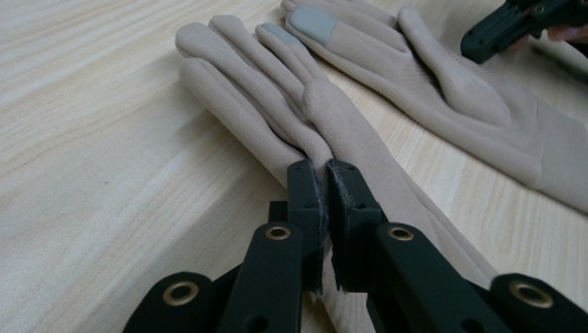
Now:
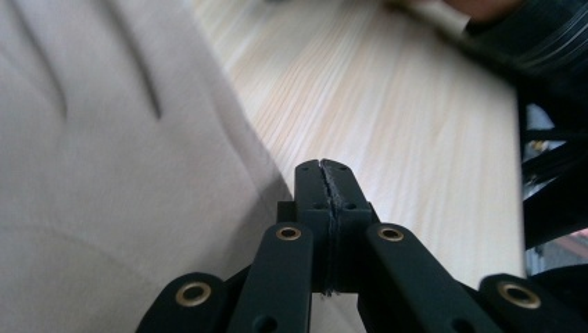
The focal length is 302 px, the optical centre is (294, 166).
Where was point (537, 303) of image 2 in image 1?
on the gripper
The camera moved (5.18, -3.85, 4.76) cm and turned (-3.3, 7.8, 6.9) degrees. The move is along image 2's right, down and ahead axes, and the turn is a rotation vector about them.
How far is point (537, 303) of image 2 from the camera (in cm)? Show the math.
Match in image 1: it moves with the camera, so can't triangulate
Depth by eye: about 5.2 cm
